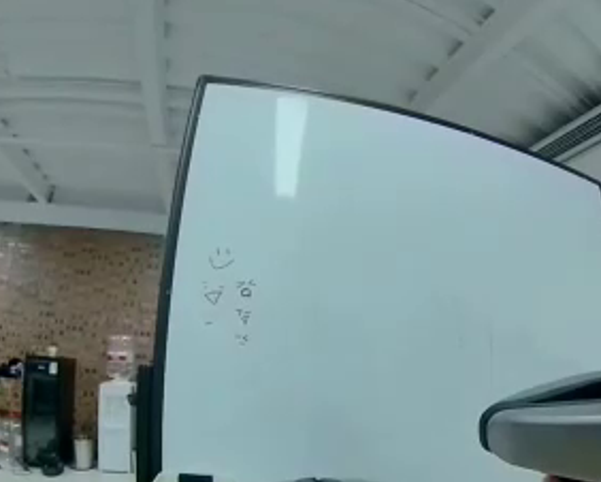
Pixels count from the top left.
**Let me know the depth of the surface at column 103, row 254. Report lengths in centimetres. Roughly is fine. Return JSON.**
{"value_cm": 327}

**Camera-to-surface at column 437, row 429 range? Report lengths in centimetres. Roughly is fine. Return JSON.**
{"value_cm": 48}

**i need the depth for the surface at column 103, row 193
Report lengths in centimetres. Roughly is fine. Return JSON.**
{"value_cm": 341}

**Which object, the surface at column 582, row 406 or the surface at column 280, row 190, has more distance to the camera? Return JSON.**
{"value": "surface at column 280, row 190"}

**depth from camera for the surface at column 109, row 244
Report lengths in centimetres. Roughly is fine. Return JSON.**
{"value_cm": 334}

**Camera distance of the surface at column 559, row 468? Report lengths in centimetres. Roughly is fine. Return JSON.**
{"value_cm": 9}

